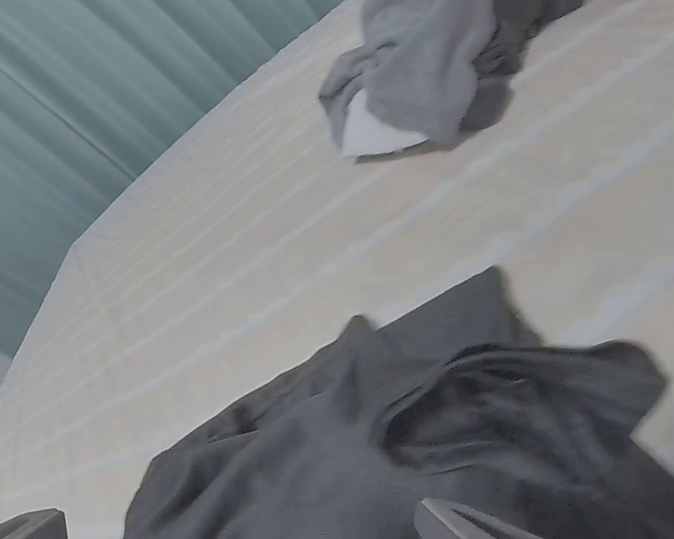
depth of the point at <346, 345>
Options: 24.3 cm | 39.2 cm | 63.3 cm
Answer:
24.3 cm
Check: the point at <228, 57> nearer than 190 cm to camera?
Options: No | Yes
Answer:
Yes
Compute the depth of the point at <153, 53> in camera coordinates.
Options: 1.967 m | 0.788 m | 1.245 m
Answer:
1.245 m
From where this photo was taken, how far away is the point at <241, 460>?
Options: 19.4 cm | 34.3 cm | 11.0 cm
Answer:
19.4 cm
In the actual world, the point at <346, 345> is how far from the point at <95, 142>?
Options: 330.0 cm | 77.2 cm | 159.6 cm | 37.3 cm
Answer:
159.6 cm
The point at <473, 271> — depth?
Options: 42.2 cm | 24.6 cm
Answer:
24.6 cm
